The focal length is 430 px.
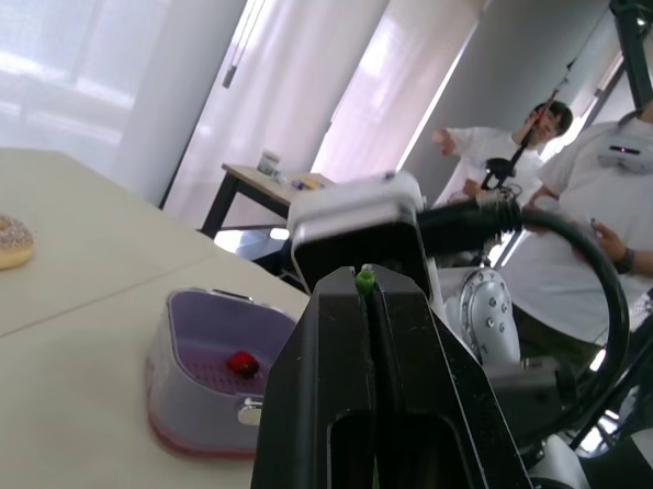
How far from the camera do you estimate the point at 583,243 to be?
142 mm

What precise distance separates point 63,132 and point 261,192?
615mm

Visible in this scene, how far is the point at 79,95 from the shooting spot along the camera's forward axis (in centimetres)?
93.8

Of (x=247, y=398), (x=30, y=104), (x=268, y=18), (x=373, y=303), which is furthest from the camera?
(x=268, y=18)

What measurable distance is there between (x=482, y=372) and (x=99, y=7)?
3.601 feet

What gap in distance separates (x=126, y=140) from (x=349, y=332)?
1226mm

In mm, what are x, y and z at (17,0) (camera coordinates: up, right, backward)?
(431, -546, -750)

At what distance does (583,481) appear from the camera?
0.266m

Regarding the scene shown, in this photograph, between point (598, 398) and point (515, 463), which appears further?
point (598, 398)

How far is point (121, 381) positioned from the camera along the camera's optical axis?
365mm

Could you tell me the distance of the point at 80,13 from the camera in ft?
2.833

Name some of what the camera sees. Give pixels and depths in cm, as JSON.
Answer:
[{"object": "thin green cherry stem", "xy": [367, 280], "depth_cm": 8.4}]

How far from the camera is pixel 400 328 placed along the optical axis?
68 mm

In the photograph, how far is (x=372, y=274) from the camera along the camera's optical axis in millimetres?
86

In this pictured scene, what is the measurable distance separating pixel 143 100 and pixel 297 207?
3.745 ft

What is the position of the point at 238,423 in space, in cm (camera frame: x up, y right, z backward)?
(-13.9, -6.8, -33.1)

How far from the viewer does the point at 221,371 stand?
418 millimetres

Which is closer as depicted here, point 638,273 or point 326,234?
point 326,234
